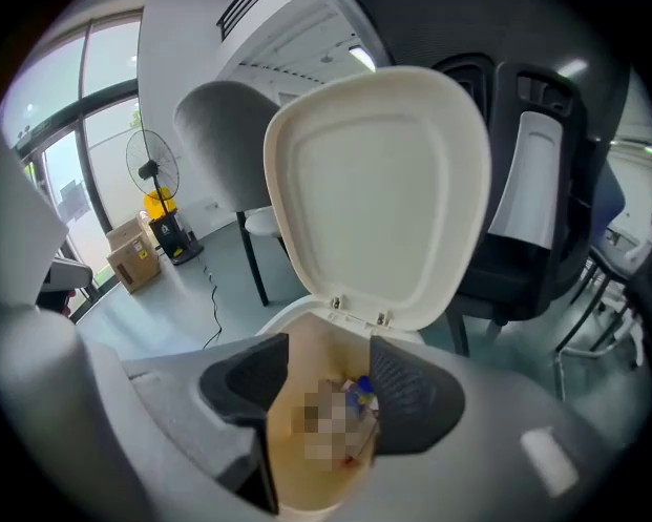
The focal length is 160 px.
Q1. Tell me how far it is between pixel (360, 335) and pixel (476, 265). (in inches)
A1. Approx. 7.9 in.

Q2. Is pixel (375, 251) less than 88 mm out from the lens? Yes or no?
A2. No.

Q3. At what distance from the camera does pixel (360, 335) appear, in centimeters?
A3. Approx. 19.3 cm.

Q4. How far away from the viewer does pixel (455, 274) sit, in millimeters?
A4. Approx. 97 mm.

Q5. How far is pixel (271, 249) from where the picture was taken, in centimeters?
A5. Approx. 127.0 cm.

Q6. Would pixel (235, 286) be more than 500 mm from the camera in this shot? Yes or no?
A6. Yes.

